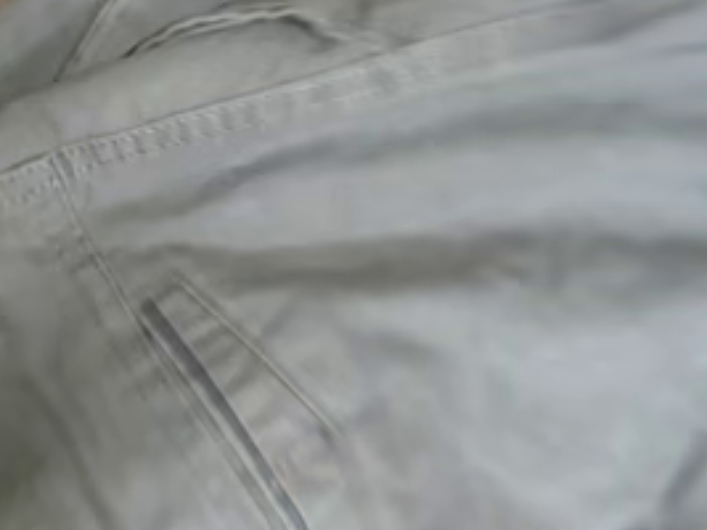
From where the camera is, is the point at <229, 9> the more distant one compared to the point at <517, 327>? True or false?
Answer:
False
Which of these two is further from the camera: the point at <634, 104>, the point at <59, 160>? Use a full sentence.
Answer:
Between the point at <634, 104> and the point at <59, 160>, the more distant from the lens is the point at <634, 104>.
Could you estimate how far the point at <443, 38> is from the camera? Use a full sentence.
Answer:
The range from the camera to the point at <443, 38> is 30.0 cm.
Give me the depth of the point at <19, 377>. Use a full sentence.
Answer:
The z-distance from the camera to the point at <19, 377> is 27.4 cm.
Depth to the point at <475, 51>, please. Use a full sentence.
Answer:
Relative to the camera, the point at <475, 51> sits at a depth of 30.4 cm.
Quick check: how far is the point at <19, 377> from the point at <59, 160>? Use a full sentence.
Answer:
The segment joining the point at <19, 377> and the point at <59, 160> has a length of 7.4 cm.
